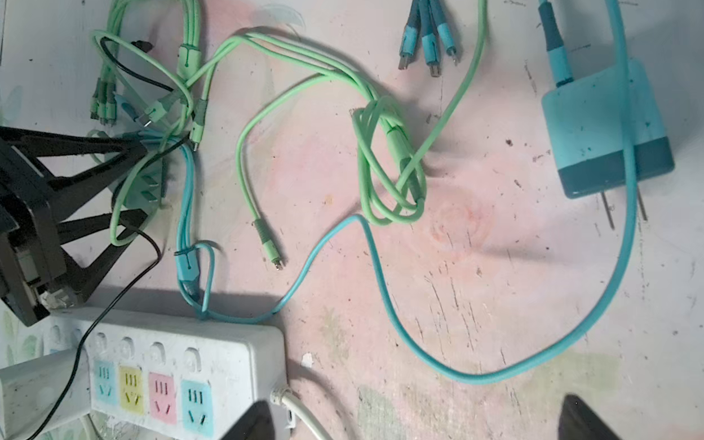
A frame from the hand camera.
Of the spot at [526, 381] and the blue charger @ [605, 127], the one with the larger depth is the spot at [526, 381].
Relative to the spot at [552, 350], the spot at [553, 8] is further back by 3.5 centimetres.
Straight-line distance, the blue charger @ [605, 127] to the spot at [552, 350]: 8.4 centimetres.
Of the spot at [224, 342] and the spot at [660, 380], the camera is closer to the spot at [660, 380].
